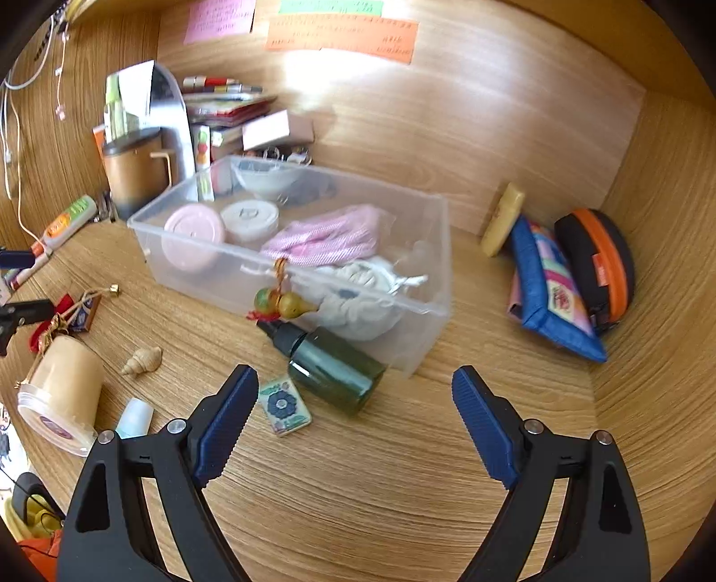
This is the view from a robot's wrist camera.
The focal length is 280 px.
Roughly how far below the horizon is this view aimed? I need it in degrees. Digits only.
45
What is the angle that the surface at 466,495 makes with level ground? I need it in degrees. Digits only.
0
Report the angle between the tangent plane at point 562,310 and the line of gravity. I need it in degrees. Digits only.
65
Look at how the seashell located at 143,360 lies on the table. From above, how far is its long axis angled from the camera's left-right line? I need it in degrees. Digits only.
53
